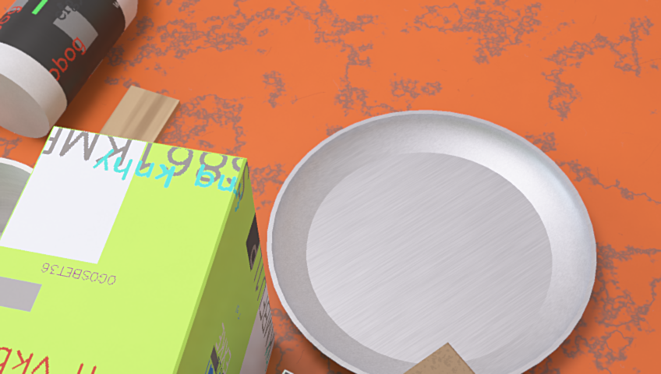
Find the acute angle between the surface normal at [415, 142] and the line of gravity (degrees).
26°
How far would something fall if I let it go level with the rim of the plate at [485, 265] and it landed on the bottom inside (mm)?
11 millimeters
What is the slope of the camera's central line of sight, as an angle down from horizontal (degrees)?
56°
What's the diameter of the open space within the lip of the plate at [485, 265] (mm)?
137 millimeters
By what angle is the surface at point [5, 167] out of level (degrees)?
86°
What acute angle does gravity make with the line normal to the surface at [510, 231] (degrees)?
0°
